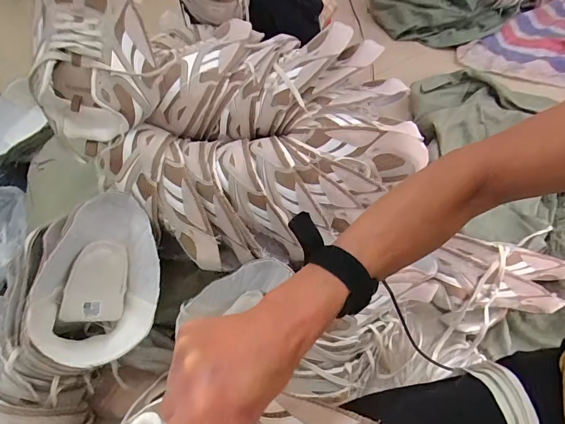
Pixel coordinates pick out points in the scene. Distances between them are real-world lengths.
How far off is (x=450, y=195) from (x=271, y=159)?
0.30 m

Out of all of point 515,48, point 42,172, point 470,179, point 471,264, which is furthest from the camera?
point 515,48

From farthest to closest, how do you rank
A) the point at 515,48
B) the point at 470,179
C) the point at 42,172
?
1. the point at 515,48
2. the point at 42,172
3. the point at 470,179

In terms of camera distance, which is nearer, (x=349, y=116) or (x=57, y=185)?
(x=349, y=116)

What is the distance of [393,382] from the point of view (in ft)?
1.99

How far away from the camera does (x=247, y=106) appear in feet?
1.85

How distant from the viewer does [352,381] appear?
51.7 centimetres

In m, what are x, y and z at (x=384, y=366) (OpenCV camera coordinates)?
(0.181, 0.275, 0.644)

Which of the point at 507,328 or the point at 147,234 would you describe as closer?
the point at 147,234

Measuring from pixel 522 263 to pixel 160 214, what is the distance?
620 mm

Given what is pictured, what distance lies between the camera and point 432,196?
0.29 meters

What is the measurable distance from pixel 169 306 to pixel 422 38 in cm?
137.9

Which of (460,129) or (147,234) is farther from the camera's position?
(460,129)

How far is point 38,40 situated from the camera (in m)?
0.48

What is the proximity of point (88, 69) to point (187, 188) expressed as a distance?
198mm

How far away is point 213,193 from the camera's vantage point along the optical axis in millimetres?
522

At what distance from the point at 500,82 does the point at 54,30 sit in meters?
1.22

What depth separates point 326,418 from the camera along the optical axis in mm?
294

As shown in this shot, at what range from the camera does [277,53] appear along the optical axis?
23.26 inches

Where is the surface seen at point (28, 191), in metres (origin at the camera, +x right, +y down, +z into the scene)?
(-0.516, -0.041, 0.737)

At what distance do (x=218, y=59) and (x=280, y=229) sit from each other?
29.3cm

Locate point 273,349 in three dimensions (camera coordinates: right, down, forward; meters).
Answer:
(-0.006, 0.089, 0.235)

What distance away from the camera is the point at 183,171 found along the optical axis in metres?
0.52
